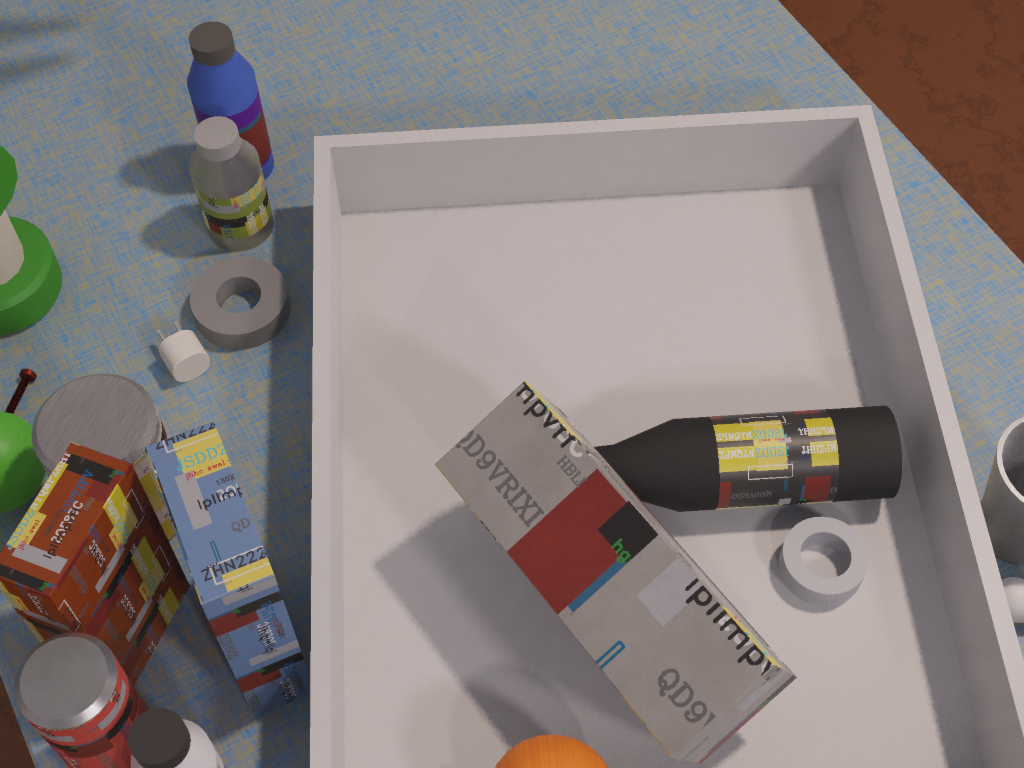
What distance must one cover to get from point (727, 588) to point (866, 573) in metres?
0.090

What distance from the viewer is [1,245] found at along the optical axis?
3.192 feet

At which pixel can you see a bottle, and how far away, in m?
(763, 459), 0.889 m

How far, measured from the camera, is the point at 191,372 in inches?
38.87

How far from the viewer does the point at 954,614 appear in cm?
88.0

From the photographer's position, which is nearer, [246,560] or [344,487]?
[246,560]

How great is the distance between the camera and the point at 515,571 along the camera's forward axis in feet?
2.990

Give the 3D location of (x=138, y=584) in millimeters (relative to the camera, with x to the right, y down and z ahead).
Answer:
(-218, 117, 833)

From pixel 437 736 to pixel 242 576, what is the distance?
19.3 centimetres

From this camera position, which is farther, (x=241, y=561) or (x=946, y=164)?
(x=946, y=164)

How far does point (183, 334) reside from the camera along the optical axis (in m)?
0.982

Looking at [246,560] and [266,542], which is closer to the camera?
[246,560]

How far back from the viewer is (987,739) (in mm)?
835

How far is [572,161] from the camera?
3.409 ft

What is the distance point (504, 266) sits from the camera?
1.041 metres

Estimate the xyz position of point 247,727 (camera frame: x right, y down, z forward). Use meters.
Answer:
(-0.160, 0.207, 0.861)

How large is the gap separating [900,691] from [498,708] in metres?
0.245

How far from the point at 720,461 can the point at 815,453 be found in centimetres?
6.0
